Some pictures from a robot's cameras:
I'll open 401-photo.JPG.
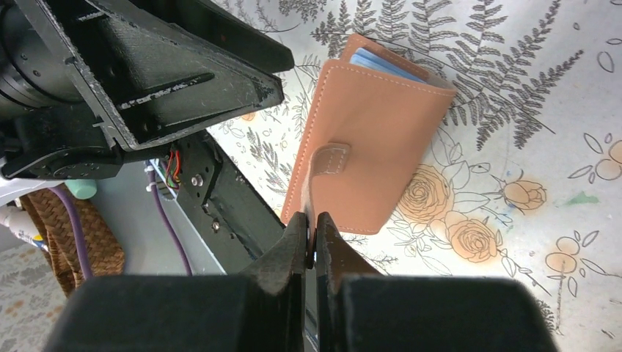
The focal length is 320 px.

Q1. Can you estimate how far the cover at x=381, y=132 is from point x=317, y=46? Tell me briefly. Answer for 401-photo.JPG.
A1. Estimated: 10.0 centimeters.

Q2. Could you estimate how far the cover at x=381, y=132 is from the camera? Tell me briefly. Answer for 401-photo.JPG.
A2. Looks like 16.9 centimeters.

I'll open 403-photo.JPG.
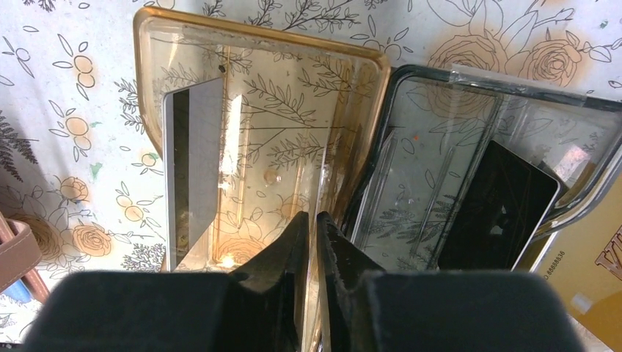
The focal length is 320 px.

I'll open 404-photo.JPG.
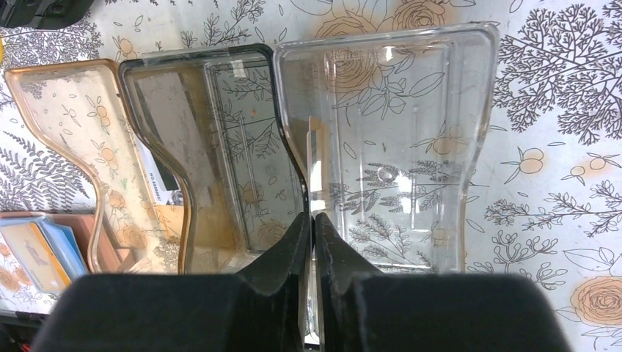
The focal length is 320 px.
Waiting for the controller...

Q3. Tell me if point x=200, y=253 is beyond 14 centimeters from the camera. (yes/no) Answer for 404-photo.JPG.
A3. yes

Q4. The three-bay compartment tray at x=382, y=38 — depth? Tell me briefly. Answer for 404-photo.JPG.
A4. Looks like 16.7 centimeters.

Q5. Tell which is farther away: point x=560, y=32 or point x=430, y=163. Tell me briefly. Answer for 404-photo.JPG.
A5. Point x=430, y=163, I'd say.

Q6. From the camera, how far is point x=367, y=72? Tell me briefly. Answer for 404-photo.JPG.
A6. I'd say 17.9 centimeters.

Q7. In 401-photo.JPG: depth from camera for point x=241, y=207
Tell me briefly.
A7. Somewhere near 32.7 centimeters.

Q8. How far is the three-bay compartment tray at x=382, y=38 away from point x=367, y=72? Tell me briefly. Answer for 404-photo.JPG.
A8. Around 1.9 centimeters.

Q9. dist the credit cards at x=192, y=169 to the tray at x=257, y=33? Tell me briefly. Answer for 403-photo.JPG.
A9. Approximately 7.9 centimeters.

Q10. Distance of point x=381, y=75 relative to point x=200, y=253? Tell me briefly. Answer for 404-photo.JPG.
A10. Looks like 18.5 centimeters.

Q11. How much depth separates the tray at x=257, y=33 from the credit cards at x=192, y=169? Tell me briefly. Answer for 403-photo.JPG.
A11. Close to 5.7 centimeters.

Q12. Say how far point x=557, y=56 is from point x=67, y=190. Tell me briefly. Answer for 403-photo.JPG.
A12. Estimated: 28.6 centimeters.

